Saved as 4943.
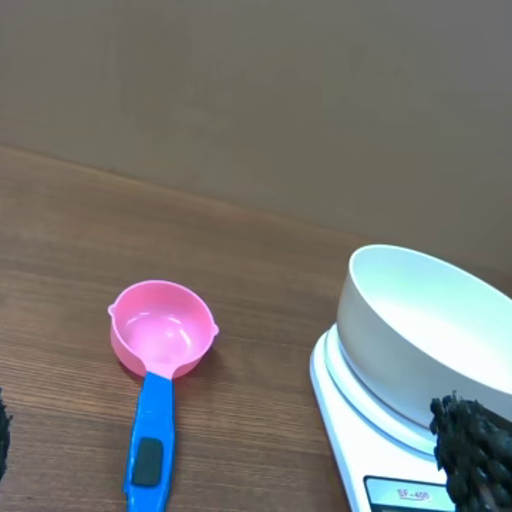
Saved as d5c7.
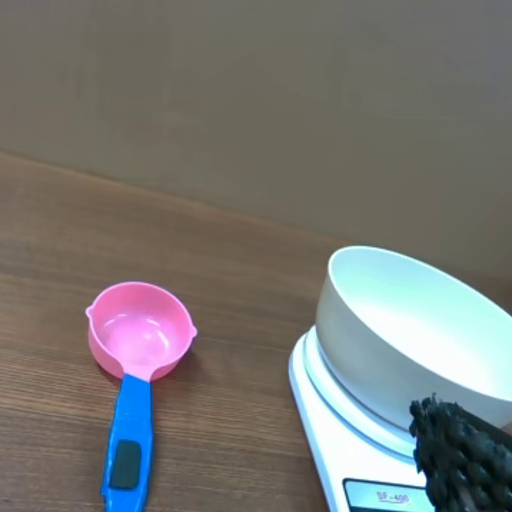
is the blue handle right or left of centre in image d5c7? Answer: left
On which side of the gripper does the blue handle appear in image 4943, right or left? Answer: left
